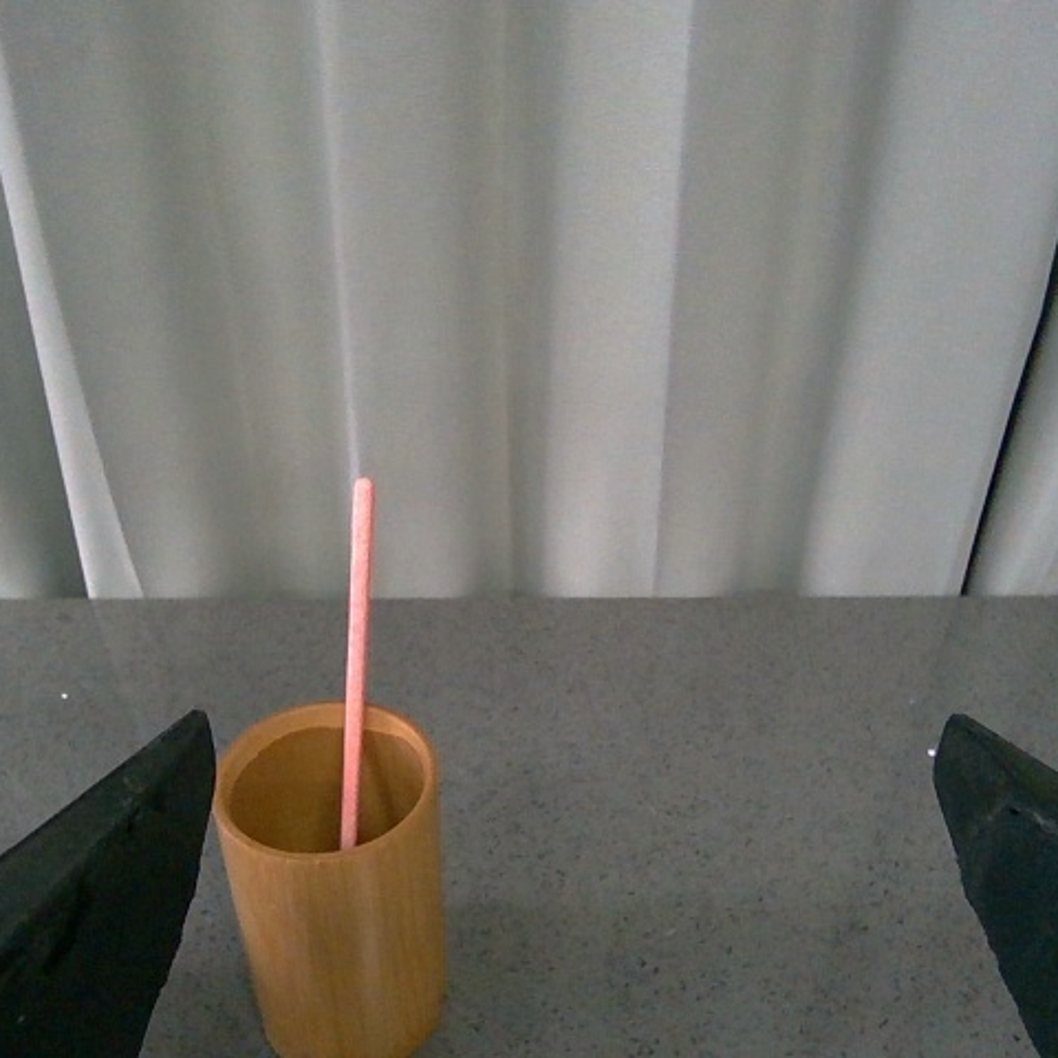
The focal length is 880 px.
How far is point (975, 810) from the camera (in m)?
0.09
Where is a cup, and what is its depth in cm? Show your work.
Location: (340, 926)
Endpoints: (231, 886), (440, 876)
Span in pixels = √((440 - 231)² + (886 - 876)²) = 209 px
Actual span ≈ 7.5 cm
Distance = focal length · actual span / span in pixels = 880 · 7.5 / 209 = 31.6 cm
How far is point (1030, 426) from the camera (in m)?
0.59
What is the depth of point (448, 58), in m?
0.48
